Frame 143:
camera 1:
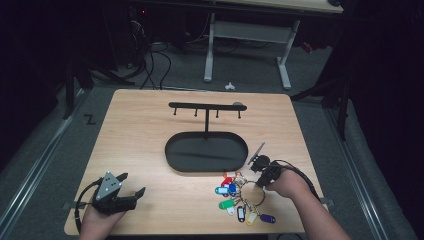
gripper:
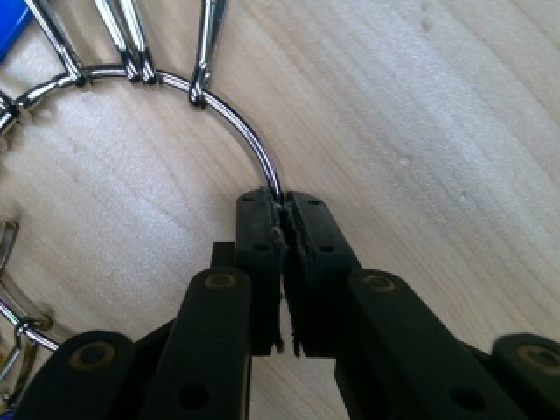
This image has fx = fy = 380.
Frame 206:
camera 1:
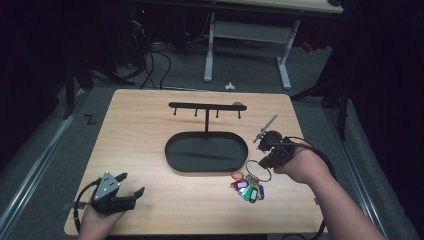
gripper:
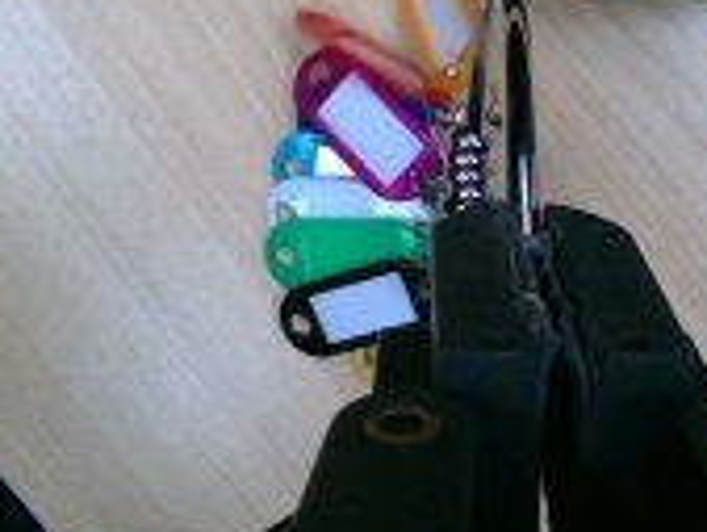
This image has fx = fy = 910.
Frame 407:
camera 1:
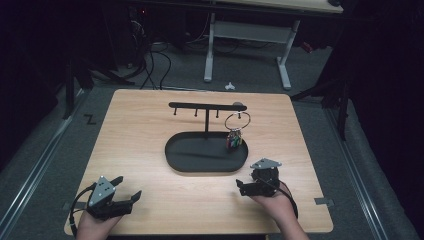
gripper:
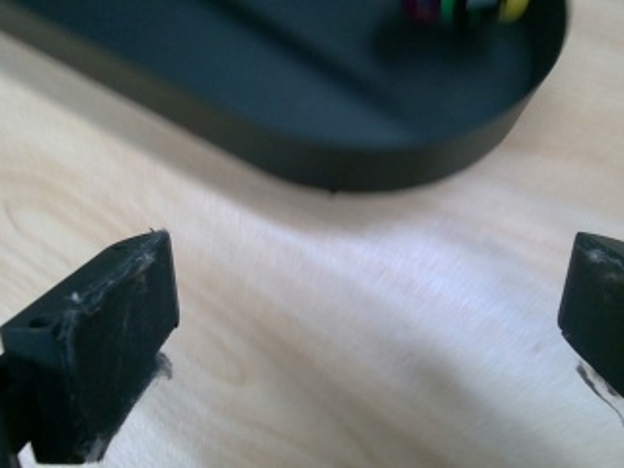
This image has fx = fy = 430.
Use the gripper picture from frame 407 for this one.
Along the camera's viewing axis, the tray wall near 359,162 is 13.1 cm out.
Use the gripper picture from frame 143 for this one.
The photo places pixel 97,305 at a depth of 11.4 cm.
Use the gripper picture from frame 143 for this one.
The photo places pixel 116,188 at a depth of 10.7 cm.
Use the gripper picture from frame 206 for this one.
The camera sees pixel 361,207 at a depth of 23.7 cm.
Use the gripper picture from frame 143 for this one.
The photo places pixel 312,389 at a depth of 12.9 cm.
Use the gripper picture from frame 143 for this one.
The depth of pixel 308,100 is 10.6 cm.
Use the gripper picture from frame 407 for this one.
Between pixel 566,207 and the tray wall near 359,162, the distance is 8.1 cm.
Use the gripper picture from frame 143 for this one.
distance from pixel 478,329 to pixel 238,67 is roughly 11.0 cm
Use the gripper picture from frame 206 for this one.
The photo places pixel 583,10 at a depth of 24.4 cm.
